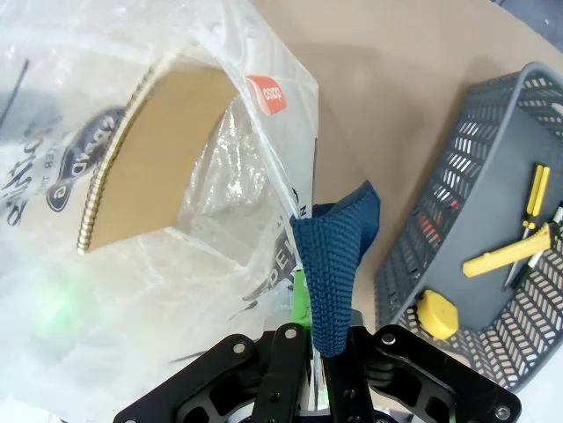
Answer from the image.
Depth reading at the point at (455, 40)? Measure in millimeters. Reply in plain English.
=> Measured from the camera, the point at (455, 40) is 284 mm away.
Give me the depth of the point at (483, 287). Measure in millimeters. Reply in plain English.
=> The photo places the point at (483, 287) at a depth of 356 mm.
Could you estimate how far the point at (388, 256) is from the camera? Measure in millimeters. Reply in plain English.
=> The point at (388, 256) is at a depth of 345 mm.
